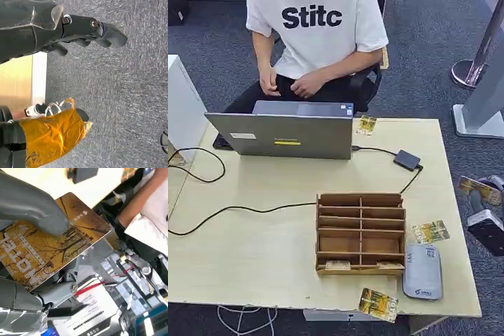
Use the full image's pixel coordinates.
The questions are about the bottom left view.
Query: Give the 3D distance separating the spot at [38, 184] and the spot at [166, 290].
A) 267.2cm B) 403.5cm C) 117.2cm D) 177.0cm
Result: D
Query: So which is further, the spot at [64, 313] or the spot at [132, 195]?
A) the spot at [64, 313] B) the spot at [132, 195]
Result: A
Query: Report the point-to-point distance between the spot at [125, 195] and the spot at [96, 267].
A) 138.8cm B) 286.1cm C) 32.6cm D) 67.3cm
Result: B
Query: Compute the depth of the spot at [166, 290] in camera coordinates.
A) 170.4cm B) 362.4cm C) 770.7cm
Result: A
